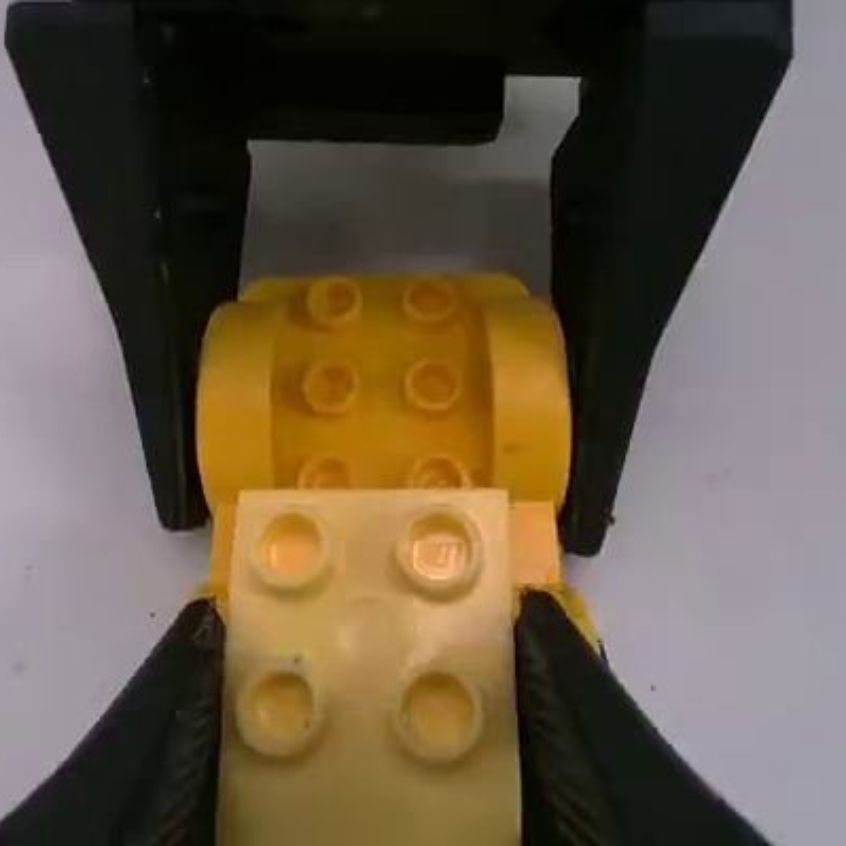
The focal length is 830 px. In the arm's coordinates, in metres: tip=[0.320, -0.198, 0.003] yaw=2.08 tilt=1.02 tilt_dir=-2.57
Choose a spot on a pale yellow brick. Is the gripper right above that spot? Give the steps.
Pale yellow brick: at (367, 666)
Going straight down, the gripper lands at: (368, 645)
Error right in the image ≈ 0.001 m
Error up in the image ≈ -0.004 m
Image right, in the arm's axes = (cos(yaw), sin(yaw)) = (cos(2.08), sin(2.08)) = (-0.487, 0.873)
Image up, in the arm's axes = (-sin(yaw), cos(yaw)) = (-0.873, -0.487)
Move = error right × image right + error up × image up = 0.001 × (-0.487, 0.873) + (-0.004) × (-0.873, -0.487) = (0.003, 0.003) m
Goal = tip + move = (0.320, -0.198) + (0.003, 0.003) = (0.323, -0.195) m
Length of the move = √(0.003² + 0.003²) = 0.004 m
Lined up (within 0.02 m)? 0.004 < 0.02, so yes
